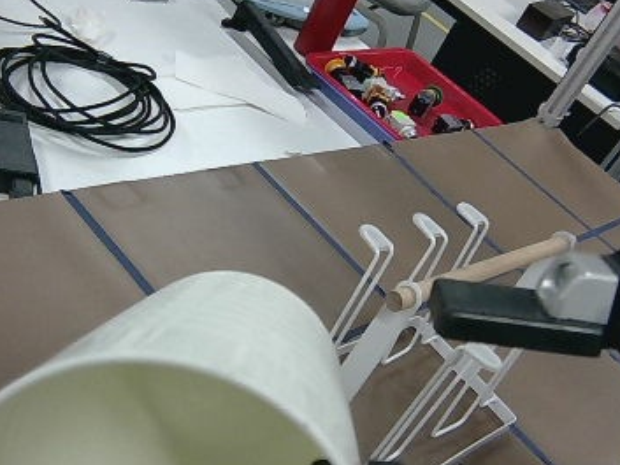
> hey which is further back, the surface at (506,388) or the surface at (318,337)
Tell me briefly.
The surface at (506,388) is deeper.
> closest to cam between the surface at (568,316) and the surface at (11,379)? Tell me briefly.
The nearer one is the surface at (568,316).
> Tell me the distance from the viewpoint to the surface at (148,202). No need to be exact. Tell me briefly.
About 749 millimeters.
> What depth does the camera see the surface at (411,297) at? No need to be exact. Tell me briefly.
499 millimeters or so.
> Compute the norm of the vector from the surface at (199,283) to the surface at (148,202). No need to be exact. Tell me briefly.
roughly 570 millimeters
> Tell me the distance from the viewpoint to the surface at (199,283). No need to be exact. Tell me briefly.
That's 194 millimeters.
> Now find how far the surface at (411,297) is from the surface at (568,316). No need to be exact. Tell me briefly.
roughly 319 millimeters
